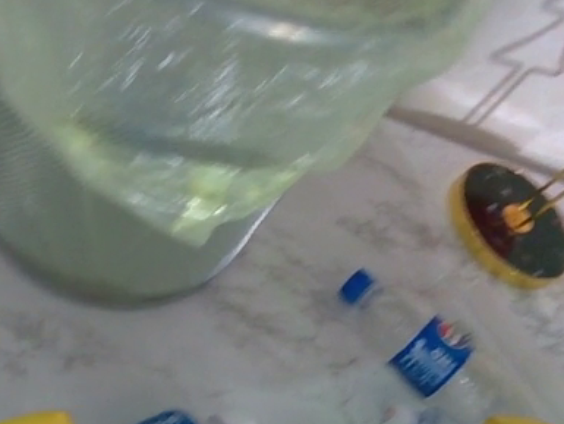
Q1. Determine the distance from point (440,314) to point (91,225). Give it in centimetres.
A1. approximately 31.8 cm

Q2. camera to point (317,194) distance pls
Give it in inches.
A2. approximately 22.1 in

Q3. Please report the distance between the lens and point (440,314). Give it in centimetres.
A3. approximately 50.1 cm

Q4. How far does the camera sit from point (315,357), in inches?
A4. approximately 18.1 in

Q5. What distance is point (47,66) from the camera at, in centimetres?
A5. approximately 19.5 cm

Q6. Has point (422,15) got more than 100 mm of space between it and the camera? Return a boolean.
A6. true

